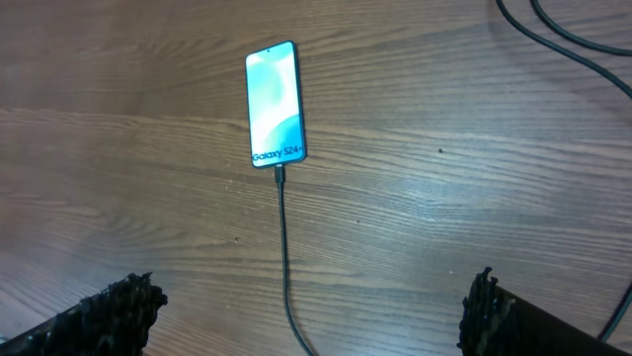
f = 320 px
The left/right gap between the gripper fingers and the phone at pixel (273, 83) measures 5.4 cm to the left.
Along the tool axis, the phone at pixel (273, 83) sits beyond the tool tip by 35.5 cm.
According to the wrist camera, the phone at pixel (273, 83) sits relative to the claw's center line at 0.8 cm up.
